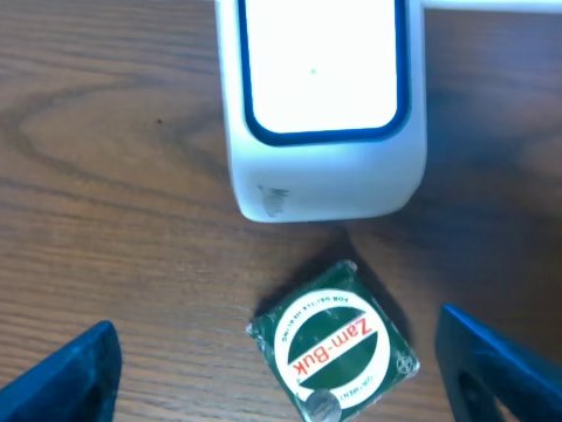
Does the camera see pixel (x=520, y=356) at a greater distance than pixel (x=315, y=308)?
=> nope
What is the depth value of pixel (x=397, y=60)? [cm] Tell me briefly.
=> Somewhere near 15.4 cm.
10 cm: is pixel (x=466, y=379) farther than that from the camera?
=> nope
Is it pixel (x=375, y=294) or pixel (x=124, y=43) that's farther from the camera? Tell me briefly.
=> Pixel (x=124, y=43) sits farther back.
What's the depth of pixel (x=420, y=99) in this frame? [cm] Tell me briefly.
=> I'd estimate 15.6 cm.
Give the 3D distance separating pixel (x=315, y=308) and pixel (x=124, y=43). [cm] Tell me briefly.
=> They're about 21.2 cm apart.
Using depth, how far is pixel (x=375, y=294) from pixel (x=397, y=60)? [cm] Tell me briefly.
=> Somewhere around 12.3 cm.
Estimate the real-world distance between pixel (x=420, y=99) and pixel (x=466, y=379). [cm] Tell me briefly.
=> Roughly 11.5 cm in a straight line.
